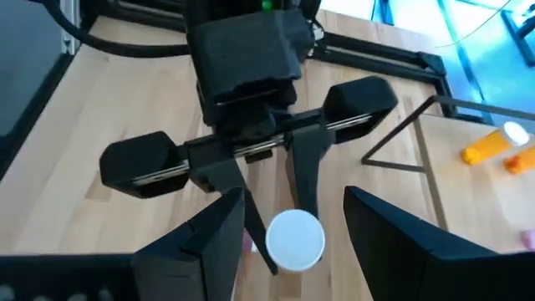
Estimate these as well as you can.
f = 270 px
<question>Does reaching the yellow bottle at x=510, y=137 mean moving the hand left or right?
(A) right
(B) left</question>
<answer>A</answer>
<question>How far in front of the tool tip does the yellow bottle at x=510, y=137 sit along the gripper's axis, ignoring sideways offset?
(A) 62.0 centimeters
(B) 17.1 centimeters
(C) 9.0 centimeters
(D) 32.6 centimeters</question>
<answer>B</answer>
<question>In the camera's picture, would you move the gripper up or down to point at the white cap at x=296, y=233?
(A) down
(B) up</question>
<answer>A</answer>
